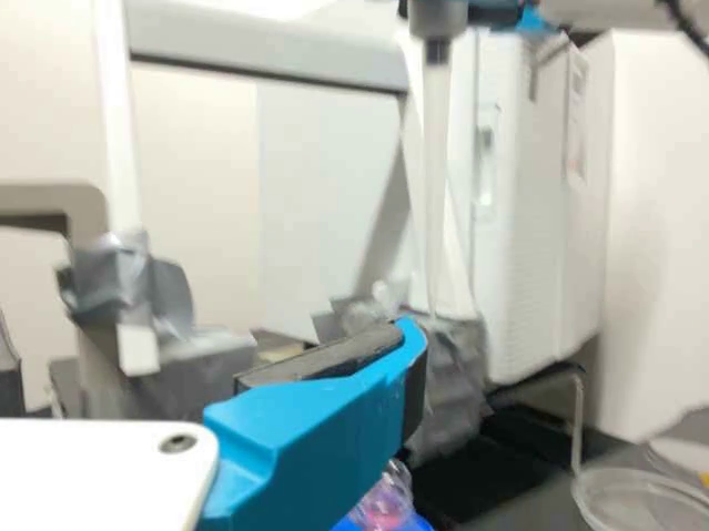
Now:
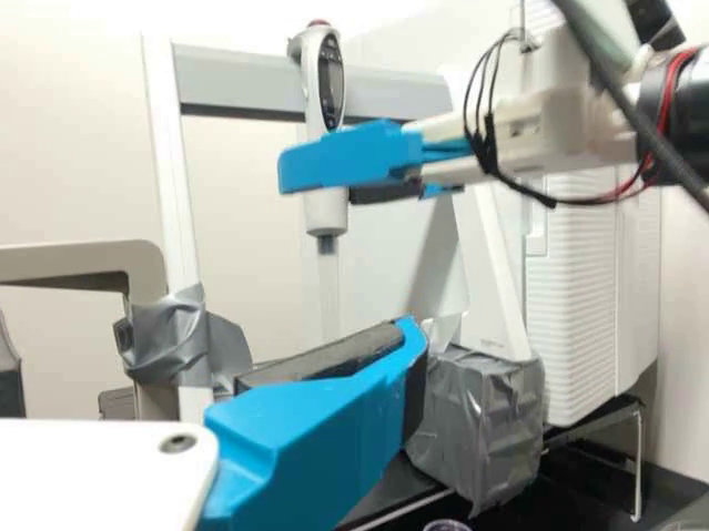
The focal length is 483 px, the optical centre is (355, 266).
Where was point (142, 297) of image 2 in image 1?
[84, 240]
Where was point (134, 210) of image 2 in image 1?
[90, 174]
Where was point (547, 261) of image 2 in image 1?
[494, 228]
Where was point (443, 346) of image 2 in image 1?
[395, 308]
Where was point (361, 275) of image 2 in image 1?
[318, 241]
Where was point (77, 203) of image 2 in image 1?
[29, 165]
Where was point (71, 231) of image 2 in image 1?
hidden
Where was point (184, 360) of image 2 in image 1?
[127, 304]
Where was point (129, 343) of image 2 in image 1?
[69, 284]
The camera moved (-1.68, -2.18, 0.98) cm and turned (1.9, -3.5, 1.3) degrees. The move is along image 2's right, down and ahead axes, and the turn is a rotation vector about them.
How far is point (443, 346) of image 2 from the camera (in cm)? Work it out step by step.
Match in image 1: (395, 308)
Lens distortion: small
Corrected for the turn = (395, 308) rotated by (-1.9, 3.5, -1.3) degrees = (426, 323)
Parallax in y = 323 − 346 = -23 px
Pixels from centre = 323 − 266 = 57 px
Depth = (focal length × move down − pixels from centre × move ahead) ÷ parallax = (483 × (-2.18) − 57 × 0.98) ÷ (-23) = (-1052.94 − 55.86) ÷ (-23) = -1108.8 ÷ (-23) = 48.2 cm
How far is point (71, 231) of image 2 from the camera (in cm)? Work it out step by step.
Match in image 1: hidden, so can't triangulate
Depth by eye ≈ 90.6 cm
